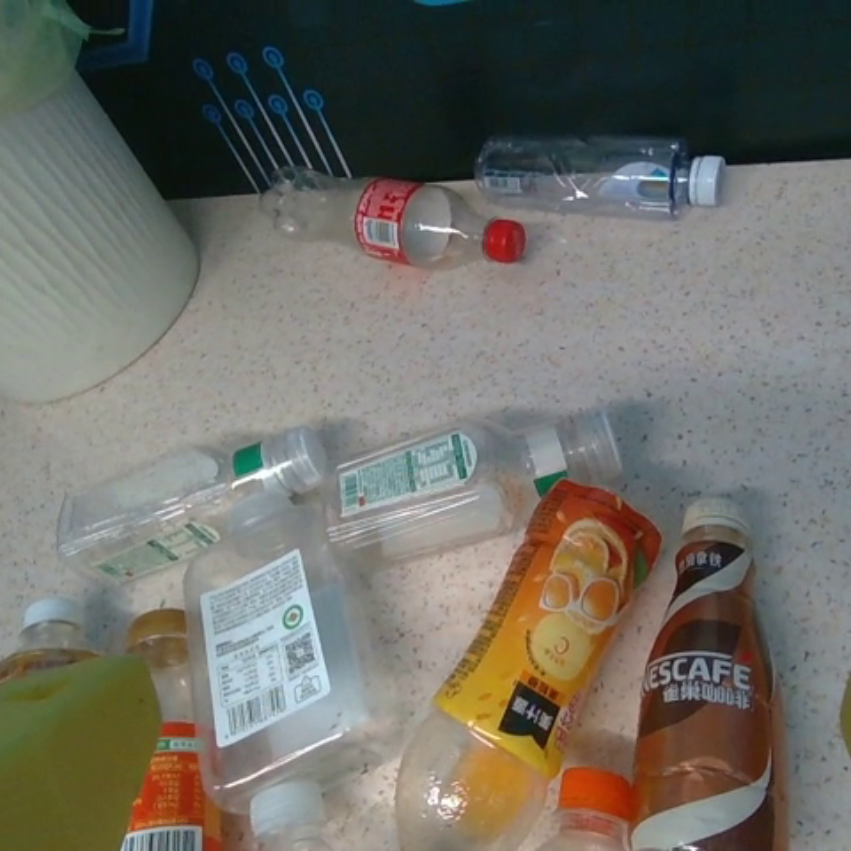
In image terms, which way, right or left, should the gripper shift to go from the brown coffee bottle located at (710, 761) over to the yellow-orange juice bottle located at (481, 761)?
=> Left
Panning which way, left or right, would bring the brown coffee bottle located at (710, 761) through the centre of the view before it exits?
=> Right
